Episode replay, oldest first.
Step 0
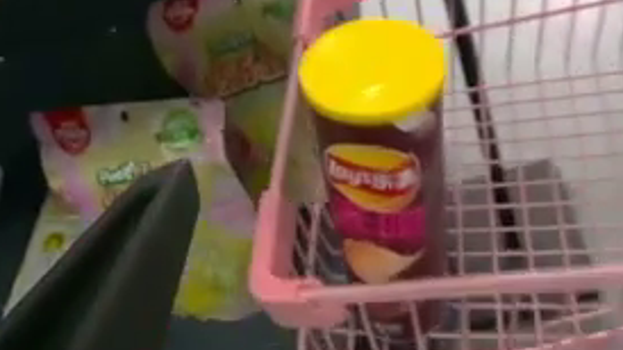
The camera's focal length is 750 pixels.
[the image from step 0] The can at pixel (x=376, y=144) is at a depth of 34.8 cm.
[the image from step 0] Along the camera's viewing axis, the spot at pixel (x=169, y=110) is 57.6 cm out.
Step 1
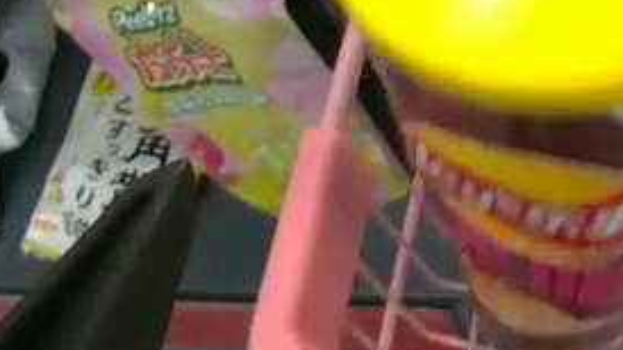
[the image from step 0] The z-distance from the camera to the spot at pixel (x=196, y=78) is 70.2 cm.
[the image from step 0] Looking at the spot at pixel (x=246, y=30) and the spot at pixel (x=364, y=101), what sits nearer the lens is the spot at pixel (x=364, y=101).
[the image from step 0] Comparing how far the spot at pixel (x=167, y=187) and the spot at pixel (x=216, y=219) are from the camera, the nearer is the spot at pixel (x=167, y=187).
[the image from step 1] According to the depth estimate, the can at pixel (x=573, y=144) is 10.2 cm from the camera.
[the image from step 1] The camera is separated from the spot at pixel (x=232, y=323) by 49.2 cm.
